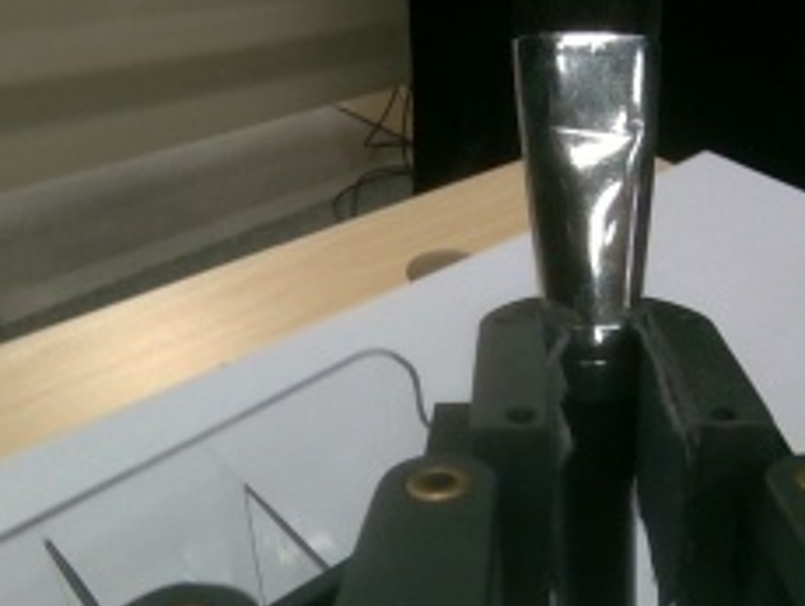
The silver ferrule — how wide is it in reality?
~0.5 inches

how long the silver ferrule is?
~1.3 inches

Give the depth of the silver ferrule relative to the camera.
~3.2 inches

